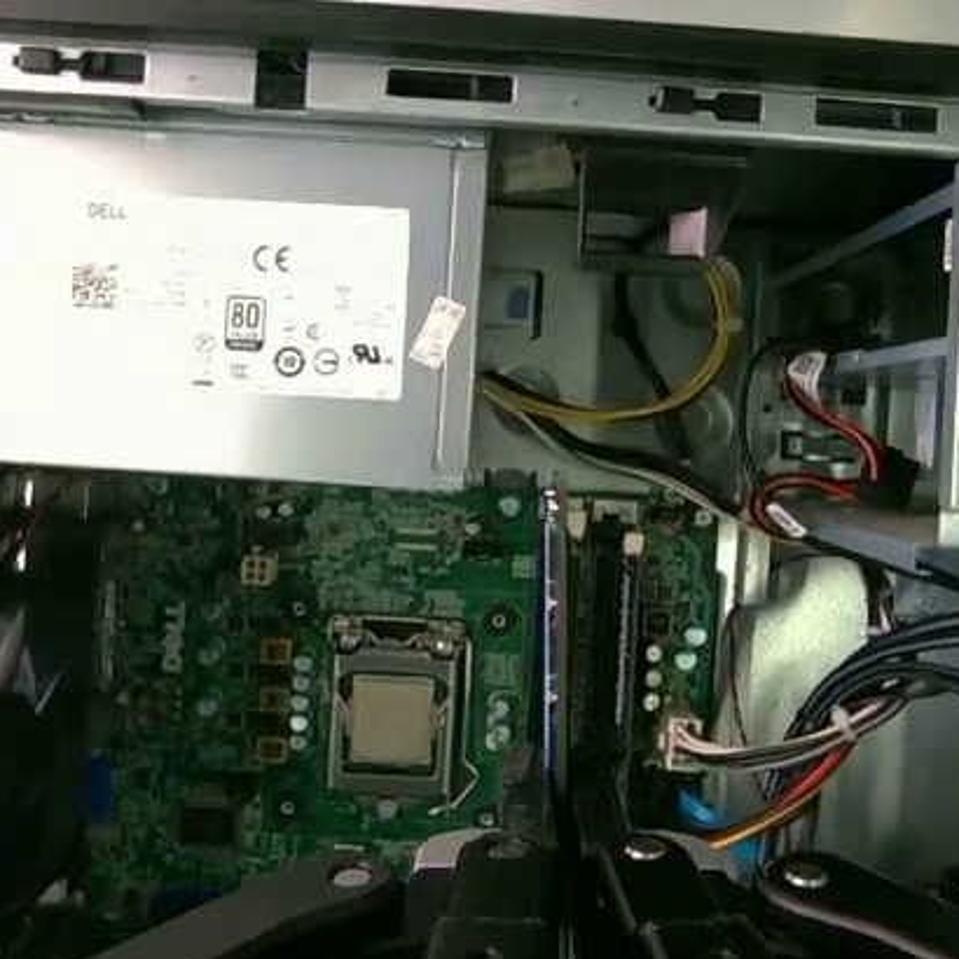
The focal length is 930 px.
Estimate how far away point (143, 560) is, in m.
0.346
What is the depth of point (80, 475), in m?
0.321
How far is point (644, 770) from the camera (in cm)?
33.6
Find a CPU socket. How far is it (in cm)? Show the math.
Pixel: (396, 667)
Edge pixels: (389, 793), (398, 620)
Span in the image = sqrt((398 - 389)^2 + (793 - 620)^2) = 173 px
Real span: about 6.4 cm
Depth = focal length * real span / span in the image = 930 * 6.4 / 173 = 34.4 cm
